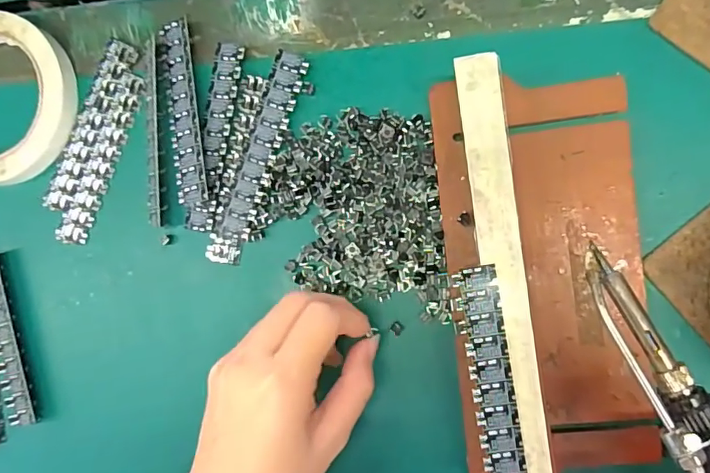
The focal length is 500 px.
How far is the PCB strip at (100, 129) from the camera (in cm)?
30.5
